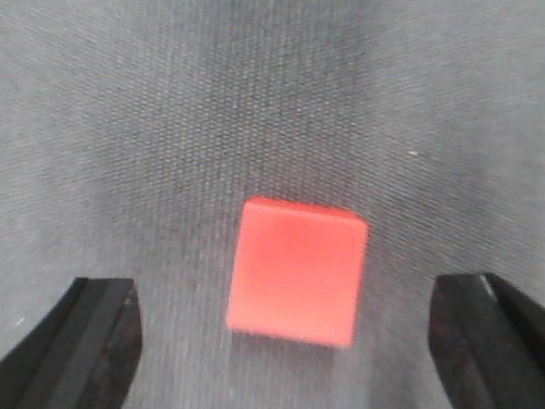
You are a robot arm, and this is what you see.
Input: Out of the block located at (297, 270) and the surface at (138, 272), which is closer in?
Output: the block located at (297, 270)
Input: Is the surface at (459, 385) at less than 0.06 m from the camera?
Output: no
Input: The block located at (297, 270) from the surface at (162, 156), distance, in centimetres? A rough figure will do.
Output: 6 cm
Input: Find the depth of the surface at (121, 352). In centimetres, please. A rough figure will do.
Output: 10 cm
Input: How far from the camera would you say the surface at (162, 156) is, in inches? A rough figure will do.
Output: 7 in
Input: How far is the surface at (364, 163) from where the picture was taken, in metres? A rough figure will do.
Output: 0.18 m
